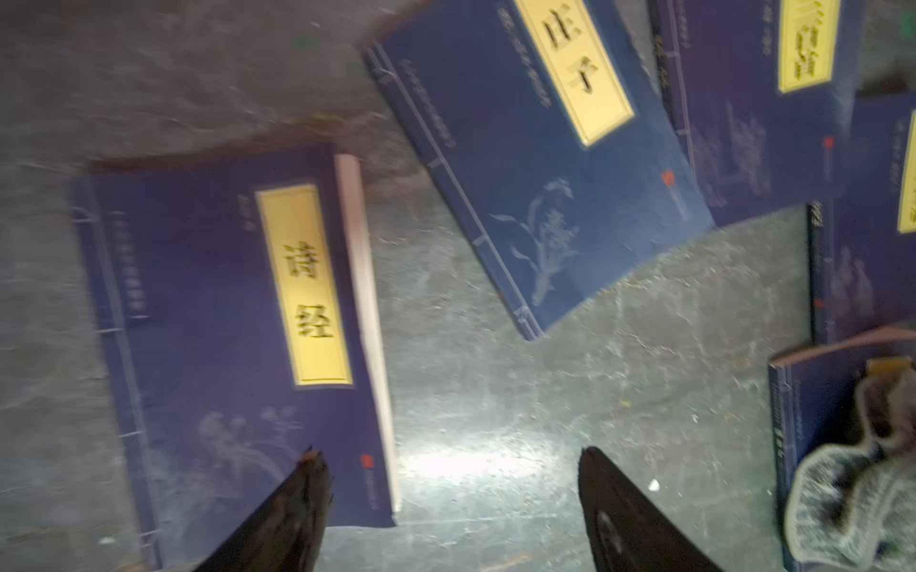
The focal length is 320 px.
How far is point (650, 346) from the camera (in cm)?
24.2
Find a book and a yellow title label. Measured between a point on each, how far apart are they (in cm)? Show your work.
Book: pixel (516, 86), depth ≈ 18.7 cm
Yellow title label: pixel (558, 20), depth ≈ 18.1 cm
Gap in the image plane ≈ 3.8 cm
Depth gap = 18.7 - 18.1 = 0.6 cm
Total distance = √(gap in the image plane² + depth gap²) = √(3.8² + 0.6²) = 3.8 cm
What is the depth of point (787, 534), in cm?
28.0
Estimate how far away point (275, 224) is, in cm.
15.2
